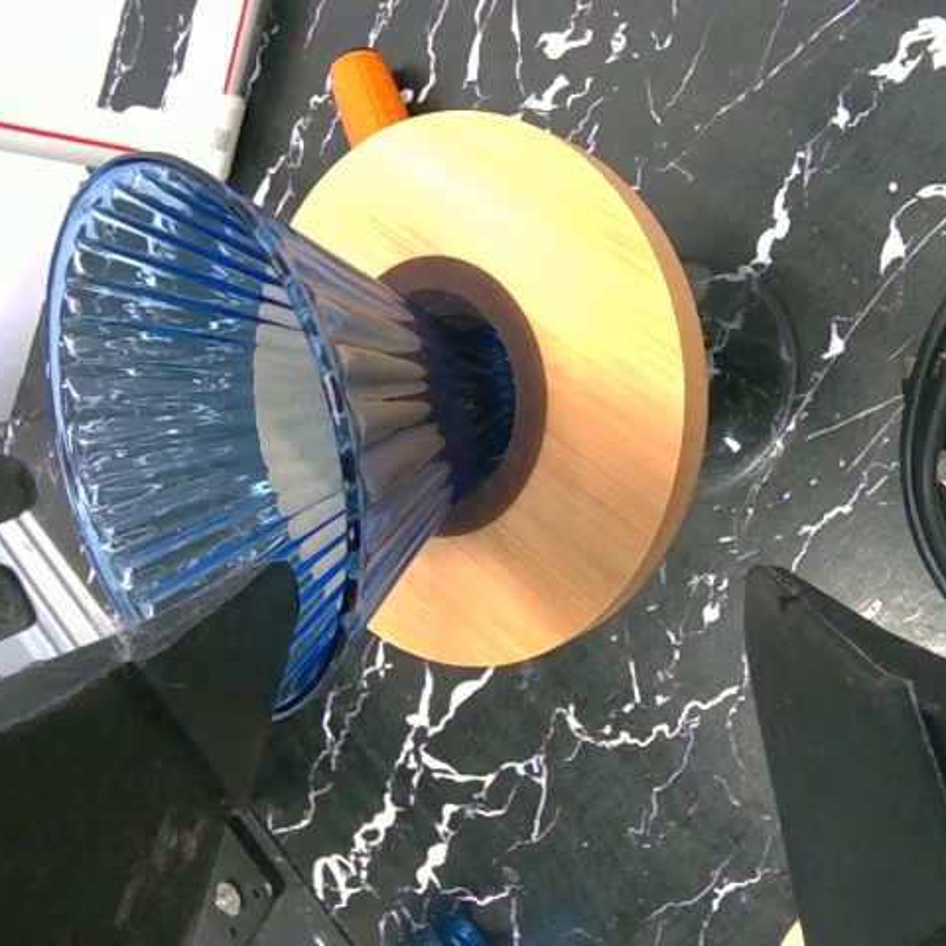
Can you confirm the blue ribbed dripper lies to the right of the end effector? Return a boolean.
false
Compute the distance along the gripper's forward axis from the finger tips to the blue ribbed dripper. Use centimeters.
4.5 cm
